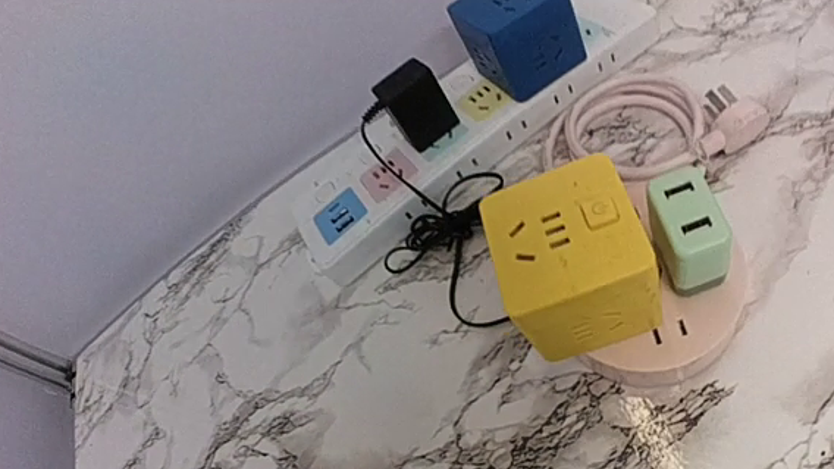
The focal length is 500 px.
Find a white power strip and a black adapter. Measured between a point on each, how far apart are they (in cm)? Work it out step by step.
White power strip: pixel (356, 212), depth ≈ 31.5 cm
Black adapter: pixel (411, 94), depth ≈ 28.2 cm
Difference across the image ≈ 7.8 cm
Depth difference = 31.5 - 28.2 = 3.3 cm
Straight-line distance = sqrt(difference across the image^2 + depth difference^2) = sqrt(7.8^2 + 3.3^2) = 8.5 cm
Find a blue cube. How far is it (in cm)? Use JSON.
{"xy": [516, 21], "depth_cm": 25.5}
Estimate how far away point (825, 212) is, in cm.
23.2
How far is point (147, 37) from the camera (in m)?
0.28
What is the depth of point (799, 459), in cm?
19.2
